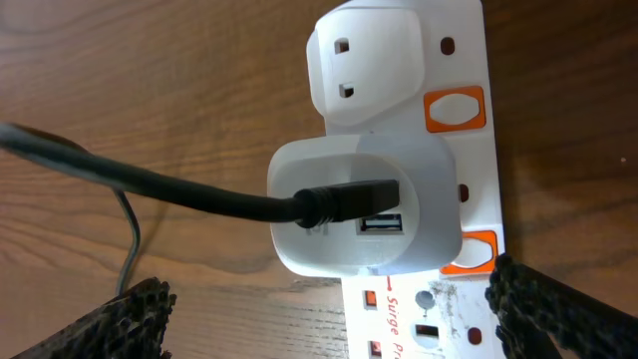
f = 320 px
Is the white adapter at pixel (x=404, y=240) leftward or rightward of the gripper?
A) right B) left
A
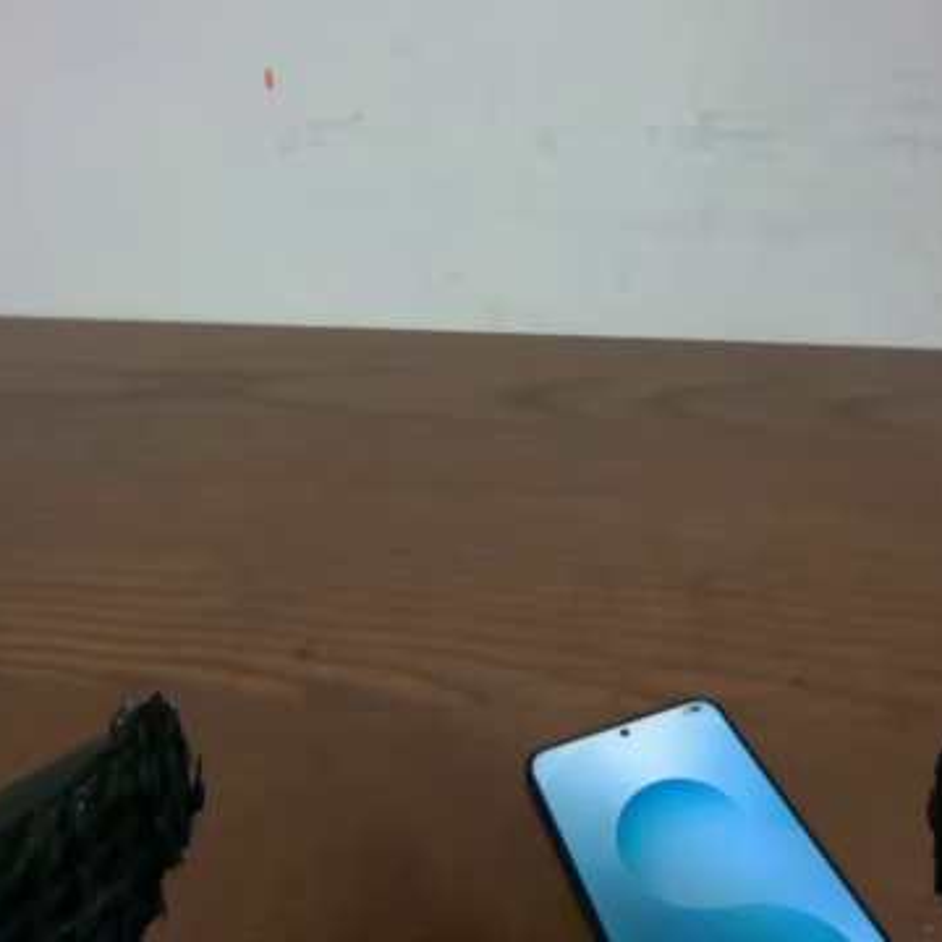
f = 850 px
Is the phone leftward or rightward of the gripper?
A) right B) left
A
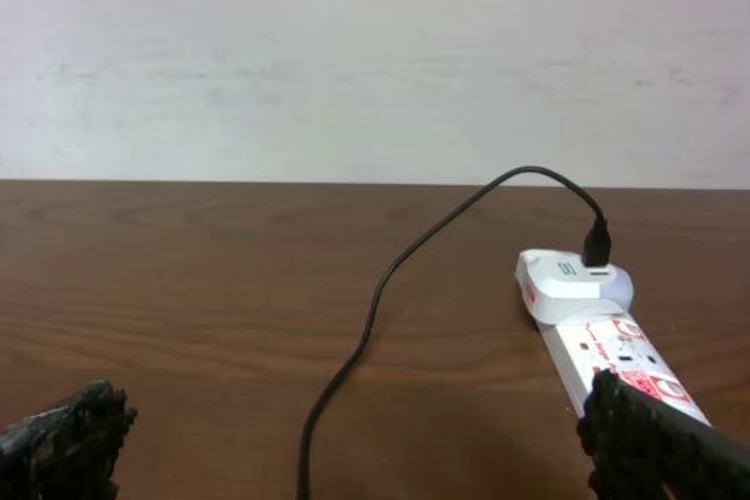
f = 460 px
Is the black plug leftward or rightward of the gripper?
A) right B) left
A
